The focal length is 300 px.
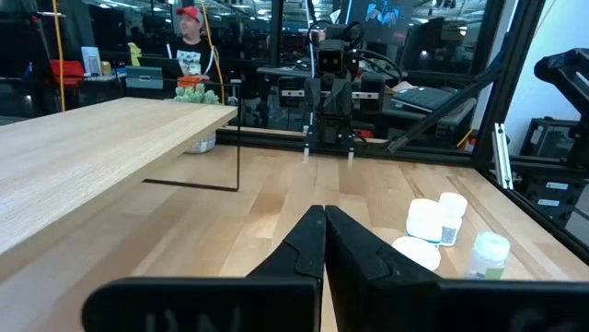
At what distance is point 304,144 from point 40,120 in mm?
511

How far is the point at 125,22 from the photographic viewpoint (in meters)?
2.514

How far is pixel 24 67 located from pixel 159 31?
1058 millimetres

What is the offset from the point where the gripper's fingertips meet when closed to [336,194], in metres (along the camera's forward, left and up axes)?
(0.446, -0.063, -0.027)

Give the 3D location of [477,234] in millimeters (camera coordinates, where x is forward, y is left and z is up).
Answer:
(464, -283, -103)

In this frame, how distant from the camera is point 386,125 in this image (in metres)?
0.956

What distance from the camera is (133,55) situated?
201.6 cm

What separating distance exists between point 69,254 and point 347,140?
54.1 centimetres

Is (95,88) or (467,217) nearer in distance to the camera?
(467,217)

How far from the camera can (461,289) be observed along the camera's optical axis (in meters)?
0.034

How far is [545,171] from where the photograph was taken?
2.313ft

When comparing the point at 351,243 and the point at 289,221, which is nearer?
the point at 351,243

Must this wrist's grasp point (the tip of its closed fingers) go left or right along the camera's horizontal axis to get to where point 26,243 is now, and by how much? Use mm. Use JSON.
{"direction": "left", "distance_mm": 150}

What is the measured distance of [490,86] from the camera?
65.4cm

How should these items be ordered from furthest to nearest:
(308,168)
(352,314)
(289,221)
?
(308,168), (289,221), (352,314)

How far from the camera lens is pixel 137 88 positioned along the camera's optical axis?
1.889m

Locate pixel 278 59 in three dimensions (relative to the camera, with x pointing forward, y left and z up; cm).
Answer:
(139.5, 8.7, 51.3)

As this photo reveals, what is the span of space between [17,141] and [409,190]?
588 mm

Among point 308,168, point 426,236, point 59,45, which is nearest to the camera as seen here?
point 426,236

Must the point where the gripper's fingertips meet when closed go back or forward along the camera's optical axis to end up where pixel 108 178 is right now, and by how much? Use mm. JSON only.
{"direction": "forward", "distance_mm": 112}

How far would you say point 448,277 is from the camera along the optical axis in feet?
1.219

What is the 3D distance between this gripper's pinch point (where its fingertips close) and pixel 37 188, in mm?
206

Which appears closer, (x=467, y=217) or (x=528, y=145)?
(x=467, y=217)

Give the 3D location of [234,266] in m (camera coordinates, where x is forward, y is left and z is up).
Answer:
(0.369, 0.078, -0.120)

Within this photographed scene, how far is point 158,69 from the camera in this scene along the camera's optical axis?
1859mm

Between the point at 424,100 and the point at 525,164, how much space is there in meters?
0.314

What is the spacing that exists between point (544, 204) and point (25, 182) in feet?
3.160
